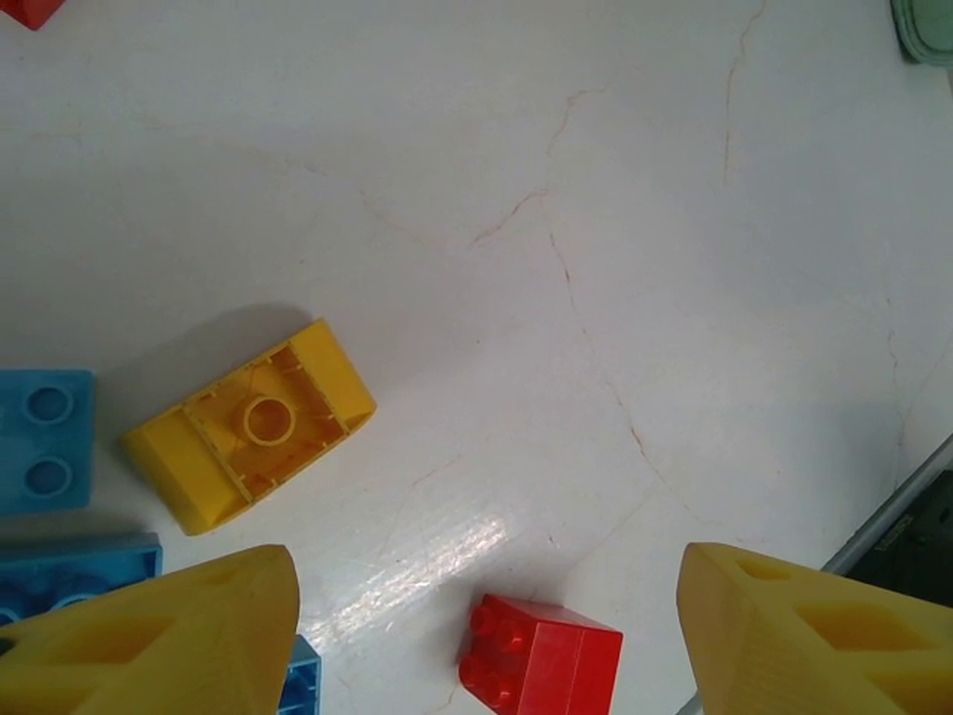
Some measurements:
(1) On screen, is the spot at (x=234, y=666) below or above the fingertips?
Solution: Below.
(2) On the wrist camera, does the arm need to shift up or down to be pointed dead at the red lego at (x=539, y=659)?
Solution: Down.
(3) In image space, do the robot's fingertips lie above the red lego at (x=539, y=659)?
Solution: Yes.
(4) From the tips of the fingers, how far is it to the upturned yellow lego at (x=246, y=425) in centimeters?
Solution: About 8.5 centimeters.
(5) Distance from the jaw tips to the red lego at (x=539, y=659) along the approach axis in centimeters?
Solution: About 5.3 centimeters.
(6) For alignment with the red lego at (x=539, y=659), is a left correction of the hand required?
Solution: No.
